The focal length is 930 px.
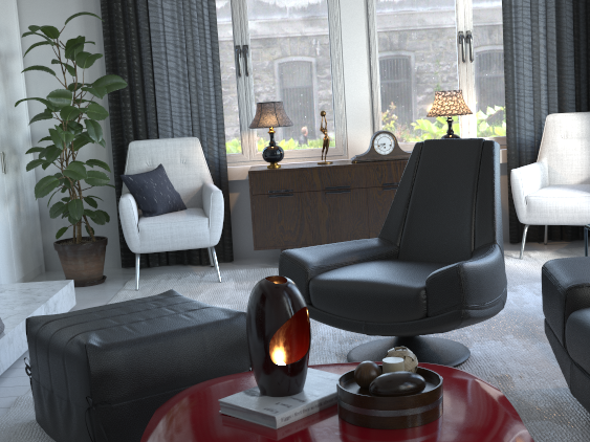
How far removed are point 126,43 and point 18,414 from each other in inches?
124

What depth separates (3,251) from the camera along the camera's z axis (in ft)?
17.4

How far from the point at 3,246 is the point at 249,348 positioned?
350 cm

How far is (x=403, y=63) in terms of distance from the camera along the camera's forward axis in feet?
19.5

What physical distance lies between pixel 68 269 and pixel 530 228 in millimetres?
2890

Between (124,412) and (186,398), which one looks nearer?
(186,398)

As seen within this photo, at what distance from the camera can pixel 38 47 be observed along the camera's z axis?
5.92 metres

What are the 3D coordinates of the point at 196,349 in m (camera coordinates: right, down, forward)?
(-0.30, 0.39, 2.82)

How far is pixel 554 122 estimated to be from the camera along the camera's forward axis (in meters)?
5.72

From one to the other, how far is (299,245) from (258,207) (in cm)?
33

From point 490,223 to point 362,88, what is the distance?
2.53 metres

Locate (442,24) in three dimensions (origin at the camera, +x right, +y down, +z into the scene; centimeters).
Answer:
(94, -125, 591)

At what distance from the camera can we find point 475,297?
10.3 feet

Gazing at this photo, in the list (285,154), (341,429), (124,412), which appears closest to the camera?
(341,429)

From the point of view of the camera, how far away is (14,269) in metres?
5.48

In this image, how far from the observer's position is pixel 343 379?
218 centimetres

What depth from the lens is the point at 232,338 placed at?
9.51 feet

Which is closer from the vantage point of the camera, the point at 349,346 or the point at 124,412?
the point at 124,412

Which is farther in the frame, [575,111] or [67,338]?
[575,111]

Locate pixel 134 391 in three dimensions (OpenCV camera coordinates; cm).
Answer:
(-47, 50, 272)

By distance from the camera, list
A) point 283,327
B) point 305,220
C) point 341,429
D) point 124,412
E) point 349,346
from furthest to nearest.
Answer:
point 305,220, point 349,346, point 124,412, point 283,327, point 341,429

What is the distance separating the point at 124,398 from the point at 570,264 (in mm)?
1498

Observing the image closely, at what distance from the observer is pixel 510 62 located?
5.77 meters
